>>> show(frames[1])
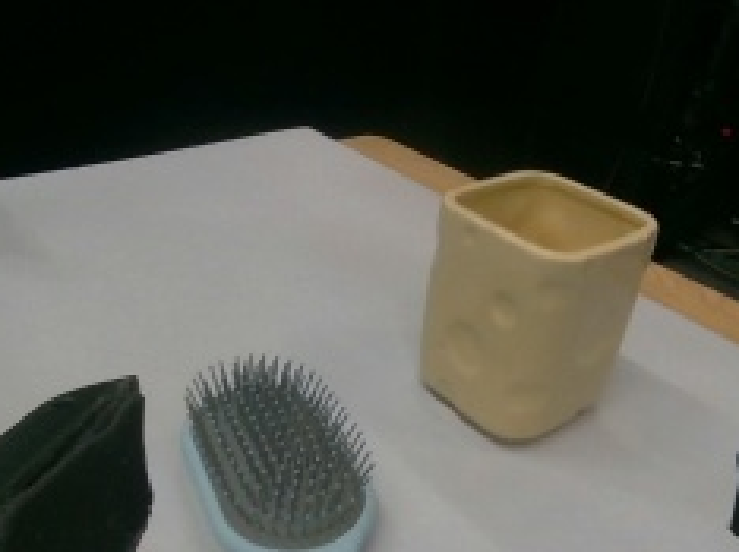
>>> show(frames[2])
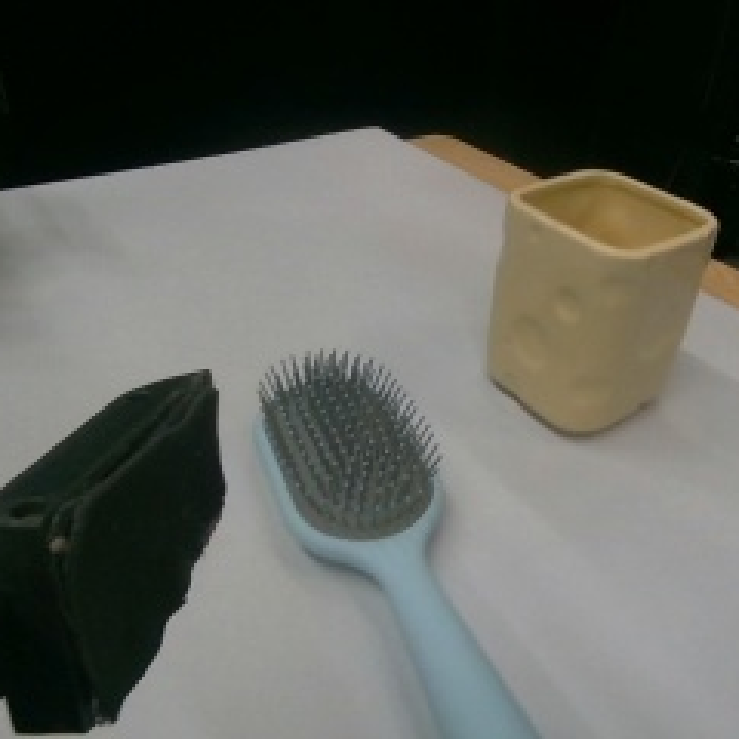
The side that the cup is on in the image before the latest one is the right.
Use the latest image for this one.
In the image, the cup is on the right.
